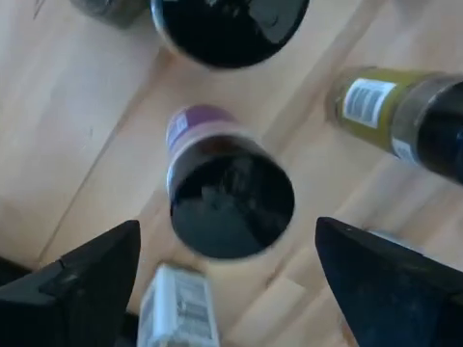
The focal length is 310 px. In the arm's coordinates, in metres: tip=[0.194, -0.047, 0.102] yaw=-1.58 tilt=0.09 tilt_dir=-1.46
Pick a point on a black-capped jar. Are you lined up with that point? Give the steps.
Black-capped jar: at (229, 197)
Where the gripper would land: (224, 230)
Offset right in the picture ≈ 0.001 m
Offset up in the picture ≈ 0.013 m
Picture right, in the arm's axes = (cos(yaw), sin(yaw)) = (cos(-1.58), sin(-1.58)) = (-0.009, -1.000)
Picture up, in the arm's axes = (-sin(yaw), cos(yaw)) = (1.000, -0.009)
Move = offset right × picture right + offset up × picture up = 0.001 × (-0.009, -1.000) + 0.013 × (1.000, -0.009) = (0.013, -0.001) m
Goal = tip + move = (0.194, -0.047) + (0.013, -0.001) = (0.207, -0.048) m
Length of the move = √(0.013² + (-0.001)²) = 0.013 m
Lined up (within 0.02 m)? 0.013 < 0.02, so yes
